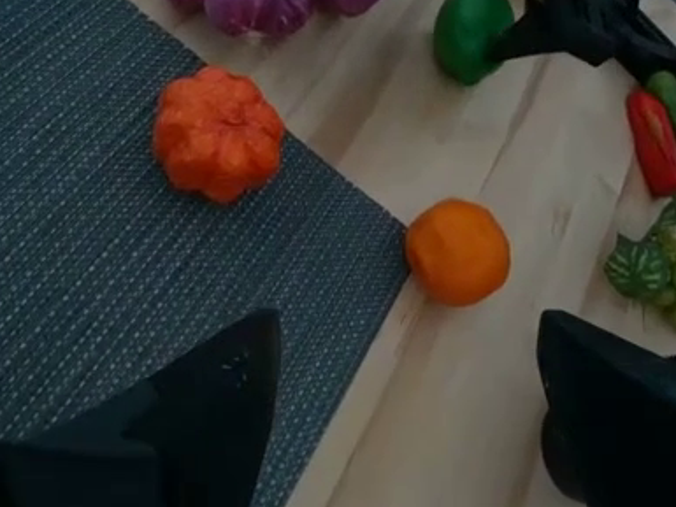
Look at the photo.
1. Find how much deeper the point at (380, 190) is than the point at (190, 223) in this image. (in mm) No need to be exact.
~70 mm
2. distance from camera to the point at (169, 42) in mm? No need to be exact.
~388 mm
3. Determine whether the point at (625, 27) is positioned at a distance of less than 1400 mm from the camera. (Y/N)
Y
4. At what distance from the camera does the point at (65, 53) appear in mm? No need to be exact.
~356 mm
